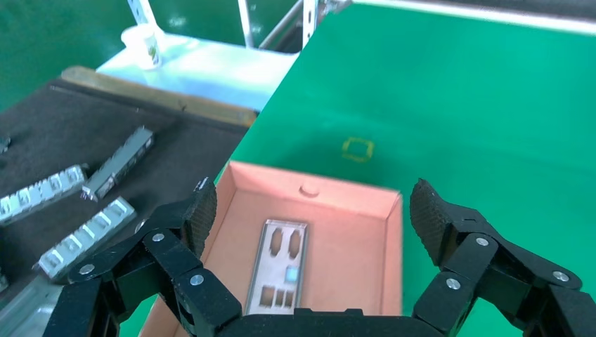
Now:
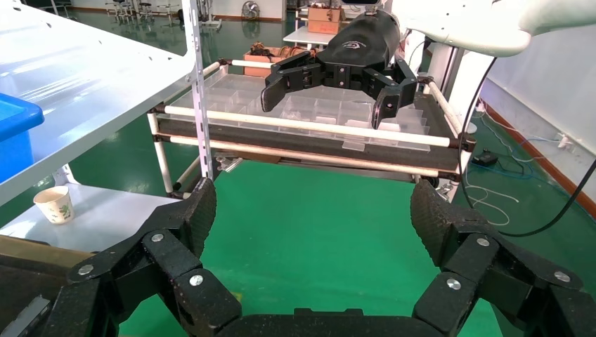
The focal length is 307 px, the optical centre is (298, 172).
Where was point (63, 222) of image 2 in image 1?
[152, 68]
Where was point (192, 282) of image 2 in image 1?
on the gripper
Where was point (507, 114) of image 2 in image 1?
out of view
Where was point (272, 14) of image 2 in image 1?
out of view
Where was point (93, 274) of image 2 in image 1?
on the gripper
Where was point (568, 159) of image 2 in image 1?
out of view
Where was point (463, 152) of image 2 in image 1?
out of view
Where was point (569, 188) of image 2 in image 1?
out of view
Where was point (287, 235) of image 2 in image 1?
[422, 88]
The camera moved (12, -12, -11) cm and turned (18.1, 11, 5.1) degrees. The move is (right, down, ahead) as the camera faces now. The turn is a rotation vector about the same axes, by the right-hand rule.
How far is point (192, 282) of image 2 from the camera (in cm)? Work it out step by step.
Same point in image 1: it moves with the camera, so can't triangulate
Depth by eye ≈ 8.6 cm
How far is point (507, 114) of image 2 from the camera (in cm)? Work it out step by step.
Same point in image 1: out of view, so can't triangulate
Depth by eye ≈ 296.7 cm
